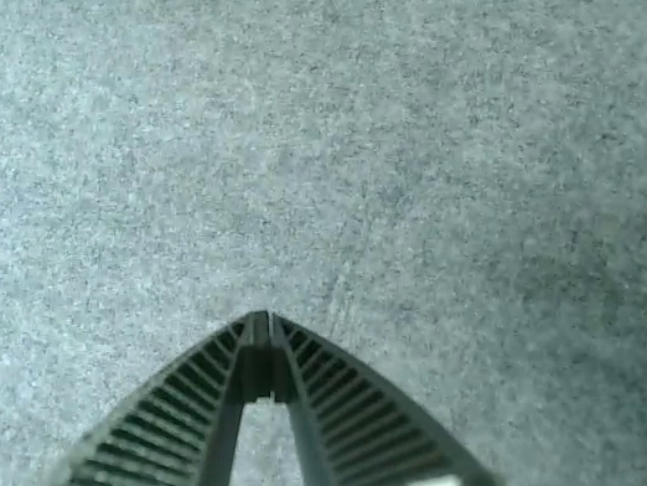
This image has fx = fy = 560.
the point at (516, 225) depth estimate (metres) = 0.314
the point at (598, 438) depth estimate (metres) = 0.289
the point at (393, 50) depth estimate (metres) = 0.344
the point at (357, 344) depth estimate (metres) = 0.312
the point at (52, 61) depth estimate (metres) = 0.373
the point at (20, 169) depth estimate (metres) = 0.360
